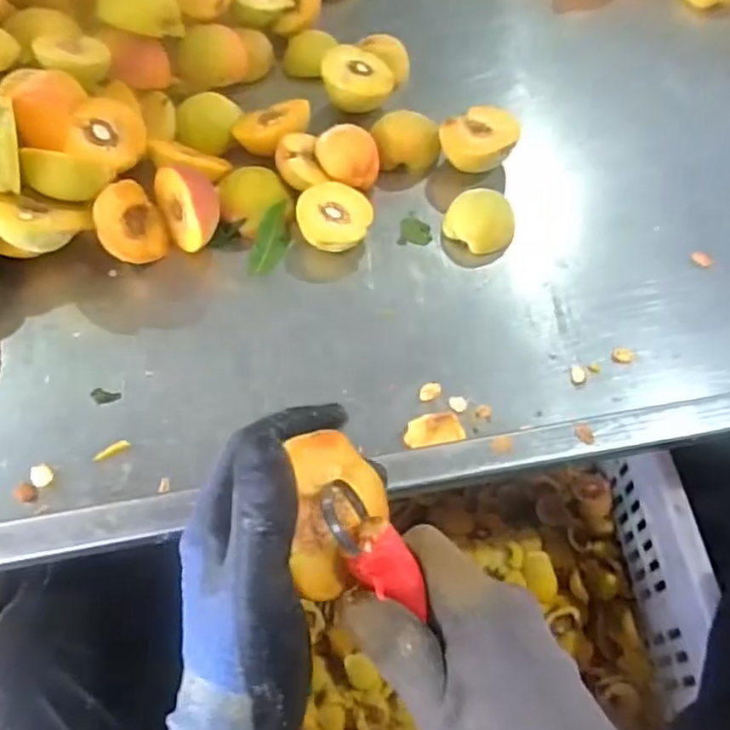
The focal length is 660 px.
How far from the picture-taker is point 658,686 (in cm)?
56.0

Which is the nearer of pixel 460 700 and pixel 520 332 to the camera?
pixel 460 700

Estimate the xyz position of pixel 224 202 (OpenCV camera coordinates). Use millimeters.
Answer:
(-108, -124, 509)

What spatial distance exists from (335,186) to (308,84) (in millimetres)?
193

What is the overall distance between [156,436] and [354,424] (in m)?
0.13

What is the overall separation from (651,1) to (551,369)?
17.81 inches

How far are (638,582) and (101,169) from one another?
55.7 centimetres

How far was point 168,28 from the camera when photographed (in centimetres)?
56.2

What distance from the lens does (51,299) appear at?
1.619ft

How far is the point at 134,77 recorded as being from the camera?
0.55 meters

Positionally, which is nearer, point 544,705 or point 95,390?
point 544,705

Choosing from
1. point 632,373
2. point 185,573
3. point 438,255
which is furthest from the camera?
point 438,255

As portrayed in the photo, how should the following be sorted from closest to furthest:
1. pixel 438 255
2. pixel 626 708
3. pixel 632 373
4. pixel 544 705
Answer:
pixel 544 705
pixel 632 373
pixel 438 255
pixel 626 708

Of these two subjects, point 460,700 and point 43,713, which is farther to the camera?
point 43,713

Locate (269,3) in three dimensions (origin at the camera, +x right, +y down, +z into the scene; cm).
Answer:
(-8.7, -32.6, 60.0)

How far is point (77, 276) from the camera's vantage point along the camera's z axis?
503mm

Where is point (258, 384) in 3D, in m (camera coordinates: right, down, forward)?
(-0.073, 0.013, 0.453)

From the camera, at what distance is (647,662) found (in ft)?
1.87

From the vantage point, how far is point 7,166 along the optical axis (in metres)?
0.44

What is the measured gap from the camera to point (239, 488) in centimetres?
25.0

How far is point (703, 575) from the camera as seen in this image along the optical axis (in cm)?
48.4

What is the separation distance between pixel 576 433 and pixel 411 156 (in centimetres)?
28.0

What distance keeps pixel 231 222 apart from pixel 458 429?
0.778ft
